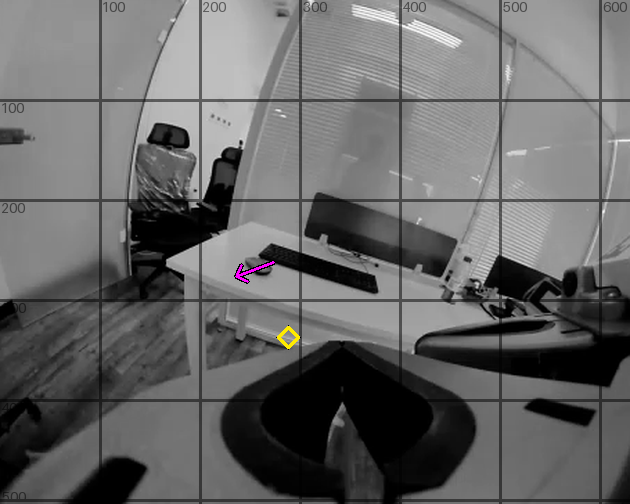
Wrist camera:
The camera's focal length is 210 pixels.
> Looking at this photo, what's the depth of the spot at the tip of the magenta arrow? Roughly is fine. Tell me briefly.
Its depth is about 58 cm.
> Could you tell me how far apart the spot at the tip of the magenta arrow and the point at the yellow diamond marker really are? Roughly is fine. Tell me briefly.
Around 94 cm.
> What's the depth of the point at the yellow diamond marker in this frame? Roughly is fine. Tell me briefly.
That's 137 cm.
